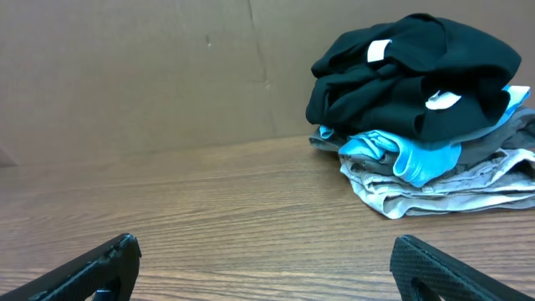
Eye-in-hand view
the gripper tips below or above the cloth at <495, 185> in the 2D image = below
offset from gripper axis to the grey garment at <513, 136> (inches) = right 12.6, then down 2.3
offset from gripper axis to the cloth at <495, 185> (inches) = right 10.8, then down 4.0
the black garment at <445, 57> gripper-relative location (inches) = right 8.3, then up 1.5, then forward 10.3
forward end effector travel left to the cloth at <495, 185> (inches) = 8.0
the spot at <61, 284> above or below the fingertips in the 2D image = below
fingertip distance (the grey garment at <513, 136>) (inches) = 16.3
